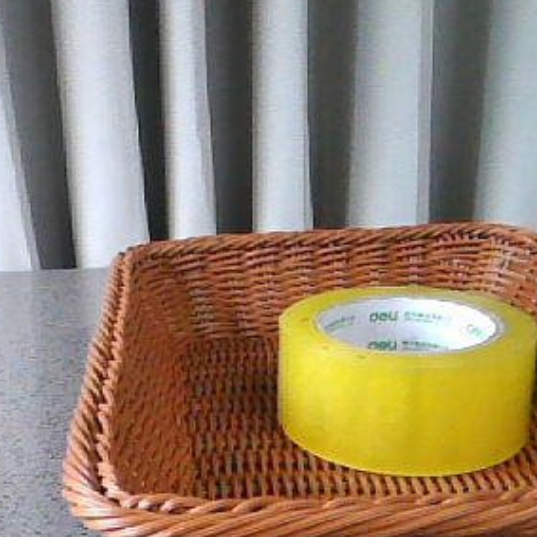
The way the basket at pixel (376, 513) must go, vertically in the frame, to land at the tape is up.
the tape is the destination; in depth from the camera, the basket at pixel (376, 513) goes farther
